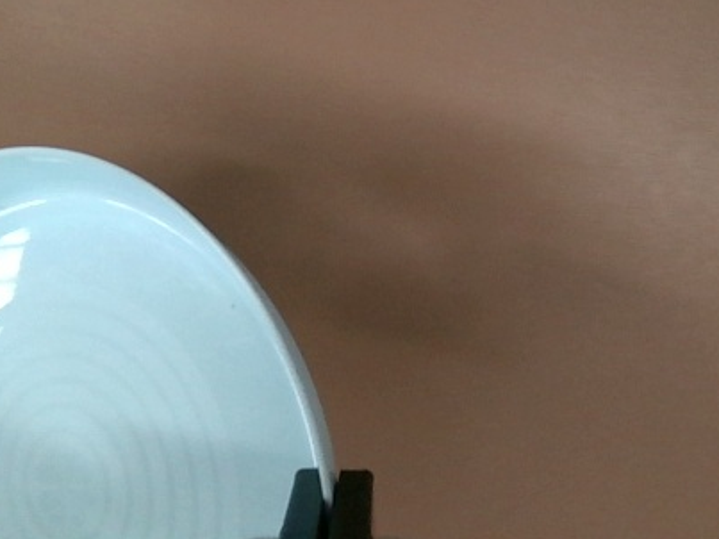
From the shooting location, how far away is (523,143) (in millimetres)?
301

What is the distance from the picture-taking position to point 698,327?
296 mm

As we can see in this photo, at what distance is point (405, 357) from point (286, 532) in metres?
0.20

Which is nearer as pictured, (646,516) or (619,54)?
(619,54)

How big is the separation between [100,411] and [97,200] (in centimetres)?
5.4

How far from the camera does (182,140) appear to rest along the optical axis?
33.9cm

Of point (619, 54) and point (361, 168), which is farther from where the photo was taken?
point (361, 168)

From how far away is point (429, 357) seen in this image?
327 mm

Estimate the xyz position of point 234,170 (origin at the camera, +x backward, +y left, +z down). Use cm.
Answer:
(-33.5, 6.0, -4.8)

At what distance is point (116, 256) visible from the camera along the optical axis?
175 mm

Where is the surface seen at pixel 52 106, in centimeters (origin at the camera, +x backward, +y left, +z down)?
(-35.2, 15.6, -8.3)

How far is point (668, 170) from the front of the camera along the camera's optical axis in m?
0.29

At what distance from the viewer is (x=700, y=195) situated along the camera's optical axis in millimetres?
288

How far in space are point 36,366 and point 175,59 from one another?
0.637ft

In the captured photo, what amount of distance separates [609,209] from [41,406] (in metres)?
0.23

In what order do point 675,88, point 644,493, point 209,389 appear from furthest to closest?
point 644,493
point 675,88
point 209,389

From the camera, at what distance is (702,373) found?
299mm

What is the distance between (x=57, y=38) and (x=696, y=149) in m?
0.31

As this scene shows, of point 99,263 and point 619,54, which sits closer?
point 99,263

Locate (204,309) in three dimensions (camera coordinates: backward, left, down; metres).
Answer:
(-0.168, 0.037, 0.010)

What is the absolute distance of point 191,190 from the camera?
0.34m

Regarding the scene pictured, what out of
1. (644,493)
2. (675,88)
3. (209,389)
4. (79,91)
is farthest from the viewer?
(79,91)

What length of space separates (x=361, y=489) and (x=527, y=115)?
0.20 m
